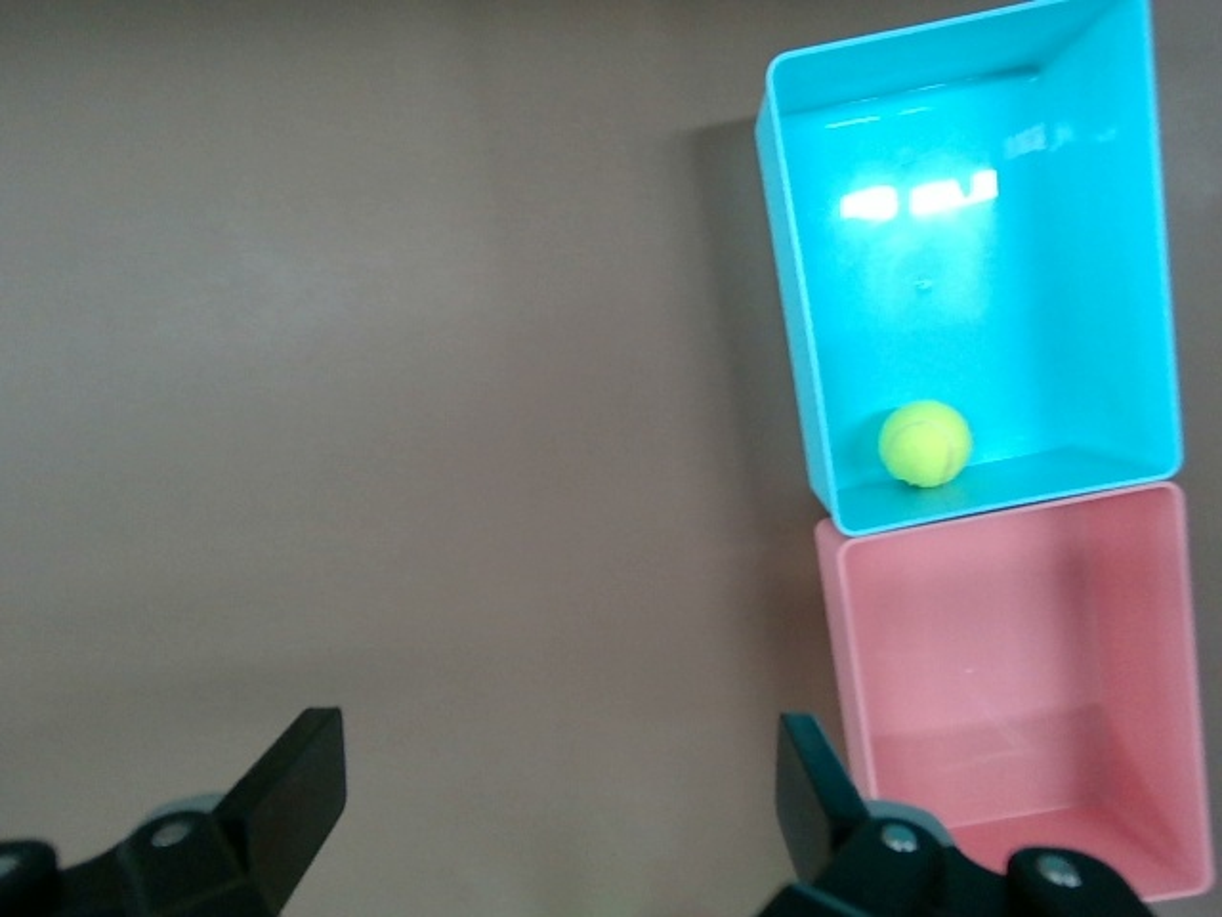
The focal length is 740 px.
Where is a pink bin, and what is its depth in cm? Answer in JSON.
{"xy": [1016, 648], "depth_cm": 62.9}
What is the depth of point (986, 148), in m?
0.571
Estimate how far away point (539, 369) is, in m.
0.596
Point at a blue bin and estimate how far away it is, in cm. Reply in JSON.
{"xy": [961, 167], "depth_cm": 57.4}
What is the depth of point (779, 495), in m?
0.611
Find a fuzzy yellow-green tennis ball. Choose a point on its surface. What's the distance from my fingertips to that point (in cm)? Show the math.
Where the fingertips would meet: at (567, 730), depth ~ 16.4 cm
Fuzzy yellow-green tennis ball: at (927, 438), depth ~ 54.4 cm
Ahead = object depth - fingertip depth = 54.4 - 16.4 = 38.0 cm
Right of the fingertips ~ 24.1 cm
Down from the fingertips ~ -7.7 cm
Total distance = sqrt(ahead**2 + right**2 + down**2) = sqrt(38.0**2 + 24.1**2 + (-7.7)**2) = 45.7 cm
